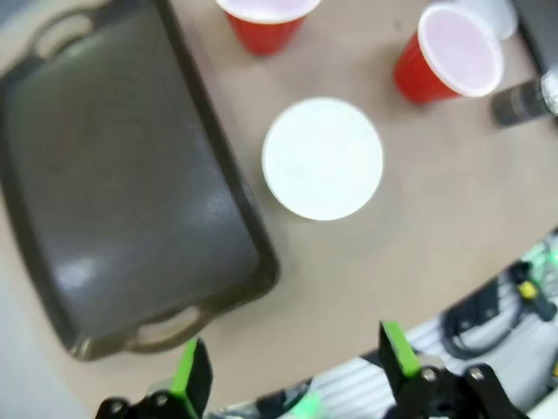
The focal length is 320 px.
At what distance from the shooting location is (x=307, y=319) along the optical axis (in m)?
0.35

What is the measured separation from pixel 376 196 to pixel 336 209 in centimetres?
8.6

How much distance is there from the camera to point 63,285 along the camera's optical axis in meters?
0.29

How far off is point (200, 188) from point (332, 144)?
0.14m

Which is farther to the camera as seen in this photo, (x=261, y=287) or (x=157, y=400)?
(x=261, y=287)

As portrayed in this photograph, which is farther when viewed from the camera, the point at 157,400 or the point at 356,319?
the point at 356,319

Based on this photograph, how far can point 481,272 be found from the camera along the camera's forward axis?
396 millimetres

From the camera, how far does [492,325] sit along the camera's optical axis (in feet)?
1.79

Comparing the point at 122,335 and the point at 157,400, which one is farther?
the point at 122,335

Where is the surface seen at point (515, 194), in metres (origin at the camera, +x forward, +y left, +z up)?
(0.408, -0.397, 0.036)

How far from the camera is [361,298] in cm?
35.7

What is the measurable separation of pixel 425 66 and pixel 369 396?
1.868ft

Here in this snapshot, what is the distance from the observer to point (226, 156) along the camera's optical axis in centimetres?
31.4

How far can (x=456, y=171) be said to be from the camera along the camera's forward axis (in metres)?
0.38

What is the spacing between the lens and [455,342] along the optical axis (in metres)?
0.54

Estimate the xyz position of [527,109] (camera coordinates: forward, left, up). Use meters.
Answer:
(0.290, -0.322, 0.135)

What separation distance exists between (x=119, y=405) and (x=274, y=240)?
261mm

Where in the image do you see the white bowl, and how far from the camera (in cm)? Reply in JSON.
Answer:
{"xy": [323, 156], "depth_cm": 29.3}
